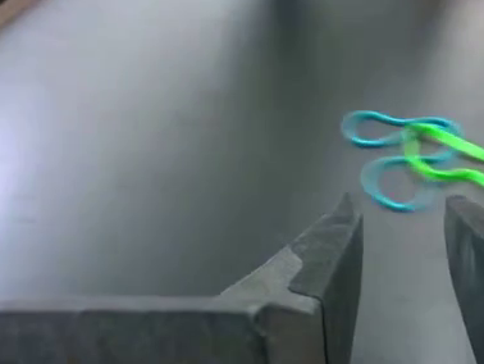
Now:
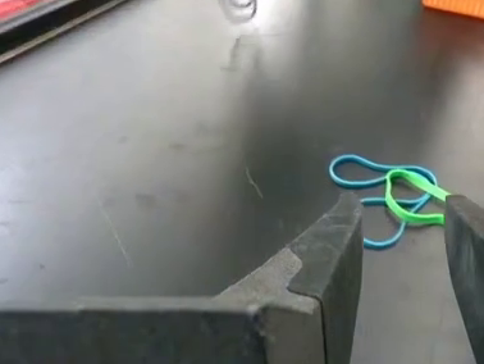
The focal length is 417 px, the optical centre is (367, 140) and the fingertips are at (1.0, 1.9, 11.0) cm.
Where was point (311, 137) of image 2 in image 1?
[316, 91]
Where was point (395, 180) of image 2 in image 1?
[414, 135]
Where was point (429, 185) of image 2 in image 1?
[452, 137]
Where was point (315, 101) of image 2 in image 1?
[318, 50]
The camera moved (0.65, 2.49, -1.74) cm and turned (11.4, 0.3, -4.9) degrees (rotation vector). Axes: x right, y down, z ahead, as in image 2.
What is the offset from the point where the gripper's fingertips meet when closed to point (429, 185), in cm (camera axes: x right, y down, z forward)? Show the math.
Same point in image 1: (452, 137)
Lens distortion: small
Corrected for the turn = (452, 137) rotated by (-11.4, -0.3, 4.9) degrees = (448, 228)
Shift in y = 228 − 185 = 43 px
Pixels from centre = 228 − 140 = 88 px
Depth = (focal length × move down − pixels from centre × move ahead) ÷ shift = (417 × 2.49 − 88 × (-1.74)) ÷ 43 = (1038.33 − (-153.12)) ÷ 43 = 1191.45 ÷ 43 = 27.7 cm
Right of the camera = (x − centre x) × depth ÷ focal length = (429 − 367) × 27.7 ÷ 417 = 4.1 cm
Down from the camera = (y − centre y) × depth ÷ focal length = (185 − 140) × 27.7 ÷ 417 = 3.0 cm
Offset = (right, down, depth) − fingertips = (4.1, 3.0, 27.7) − (1.0, 1.9, 11.0) = (3.1, 1.1, 16.7) cm
Between the fingers? no
